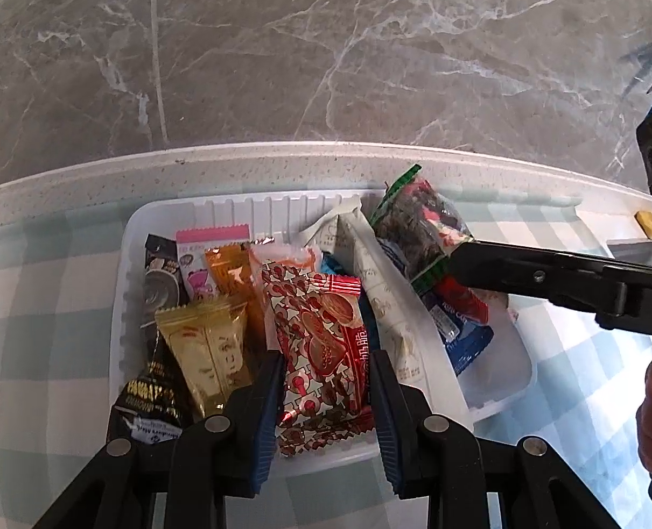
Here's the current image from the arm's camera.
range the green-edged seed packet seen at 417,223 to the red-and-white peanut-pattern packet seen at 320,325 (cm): 12
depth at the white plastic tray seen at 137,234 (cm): 21
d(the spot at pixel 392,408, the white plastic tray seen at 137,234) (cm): 21
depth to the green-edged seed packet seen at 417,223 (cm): 21
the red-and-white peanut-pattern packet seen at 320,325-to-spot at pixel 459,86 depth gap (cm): 12
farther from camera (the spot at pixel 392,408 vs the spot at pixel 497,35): spot at pixel 497,35
